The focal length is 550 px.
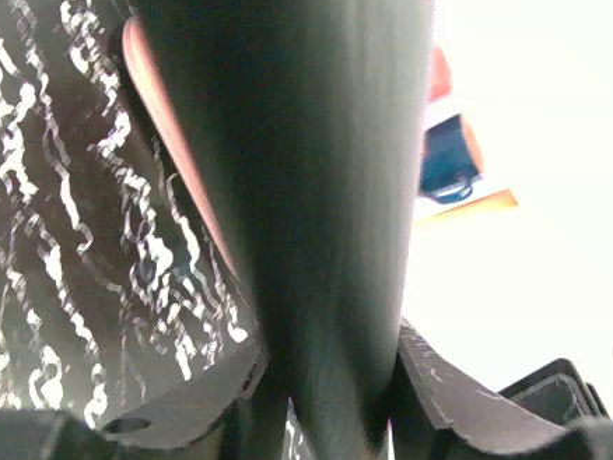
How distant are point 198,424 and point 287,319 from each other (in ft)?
0.064

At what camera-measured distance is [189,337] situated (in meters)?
0.590

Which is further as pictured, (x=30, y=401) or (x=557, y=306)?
(x=557, y=306)

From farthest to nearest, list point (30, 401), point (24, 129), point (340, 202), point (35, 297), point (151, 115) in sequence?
point (151, 115) > point (24, 129) > point (35, 297) > point (30, 401) > point (340, 202)

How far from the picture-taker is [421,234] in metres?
0.671

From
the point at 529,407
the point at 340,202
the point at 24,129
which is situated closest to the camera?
the point at 340,202

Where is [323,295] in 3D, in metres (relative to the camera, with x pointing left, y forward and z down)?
(-0.003, 0.076, 0.009)

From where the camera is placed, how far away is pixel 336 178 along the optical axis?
60mm

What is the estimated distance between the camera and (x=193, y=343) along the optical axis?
59.1 centimetres

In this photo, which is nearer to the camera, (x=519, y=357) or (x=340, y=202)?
(x=340, y=202)

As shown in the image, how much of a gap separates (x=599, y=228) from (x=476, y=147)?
0.664ft

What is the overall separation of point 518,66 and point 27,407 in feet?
2.141

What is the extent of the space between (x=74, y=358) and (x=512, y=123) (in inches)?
22.71

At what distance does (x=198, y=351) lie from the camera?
59.2 cm

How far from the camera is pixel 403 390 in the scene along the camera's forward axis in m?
0.089

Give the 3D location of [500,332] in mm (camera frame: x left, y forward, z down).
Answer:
(-276, 754, 146)

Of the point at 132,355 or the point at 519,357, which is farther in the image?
the point at 519,357

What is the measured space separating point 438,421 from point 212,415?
0.032m

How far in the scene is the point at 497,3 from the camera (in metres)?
0.685

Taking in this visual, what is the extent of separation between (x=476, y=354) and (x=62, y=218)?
572 mm

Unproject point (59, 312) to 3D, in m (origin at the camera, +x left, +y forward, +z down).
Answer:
(0.210, 0.474, 0.071)

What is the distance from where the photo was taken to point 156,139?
65.4 centimetres

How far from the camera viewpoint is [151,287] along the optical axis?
1.869ft
